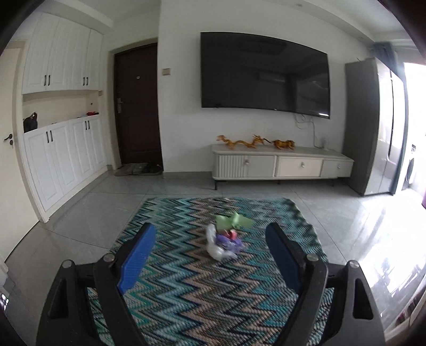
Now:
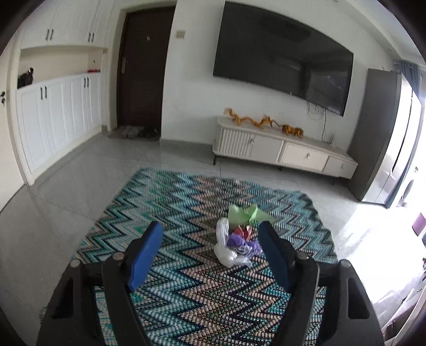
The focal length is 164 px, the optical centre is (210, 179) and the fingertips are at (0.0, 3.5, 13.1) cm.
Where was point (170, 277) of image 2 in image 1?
[174, 286]
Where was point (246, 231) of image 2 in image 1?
[231, 233]
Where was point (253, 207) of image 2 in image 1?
[236, 215]
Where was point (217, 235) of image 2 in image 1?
[207, 238]
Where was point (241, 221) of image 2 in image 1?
[226, 226]
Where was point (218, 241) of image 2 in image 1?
[208, 241]
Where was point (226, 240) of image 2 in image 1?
[214, 240]
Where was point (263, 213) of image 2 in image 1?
[247, 219]
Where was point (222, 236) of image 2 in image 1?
[210, 238]
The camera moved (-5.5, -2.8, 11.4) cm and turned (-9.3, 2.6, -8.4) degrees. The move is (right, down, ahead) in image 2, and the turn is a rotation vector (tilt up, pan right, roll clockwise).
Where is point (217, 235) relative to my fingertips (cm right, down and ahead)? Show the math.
In image 1: (207, 238)
Lens distortion: small
Corrected for the turn = (207, 238) rotated by (9.3, -2.6, 8.4) degrees = (193, 208)
Parallax in y = 208 - 235 = -27 px
Pixels from centre = 208 - 179 = 29 px
Depth = (focal length * move down - pixels from centre * move ahead) / parallax = (164 * (-2.8) - 29 * 11.4) / (-27) = (-459.2 - 330.6) / (-27) = -789.8 / (-27) = 29.3 cm
Right of the camera ~ 1.3 cm
Down from the camera ~ 10.4 cm
From the fingertips = (right, down, depth) - fingertips = (1.3, 10.4, 29.3) - (0.0, 3.5, 13.1) = (1.3, 6.9, 16.2) cm
Between the fingers? no
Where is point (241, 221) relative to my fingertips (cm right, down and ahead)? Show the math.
In image 1: (226, 226)
Lens distortion: small
Corrected for the turn = (226, 226) rotated by (9.3, -2.6, 8.4) degrees = (213, 199)
Parallax in x = 213 - 241 = -28 px
Pixels from centre = 213 - 210 = 3 px
Depth = (focal length * move right - pixels from centre * move ahead) / parallax = (164 * (-5.5) - 3 * 11.4) / (-28) = (-902 - 34.2) / (-28) = -936.2 / (-28) = 33.4 cm
Right of the camera ~ 6.4 cm
Down from the camera ~ 8.8 cm
From the fingertips = (right, down, depth) - fingertips = (6.4, 8.8, 33.4) - (0.0, 3.5, 13.1) = (6.4, 5.3, 20.3) cm
Between the fingers? no
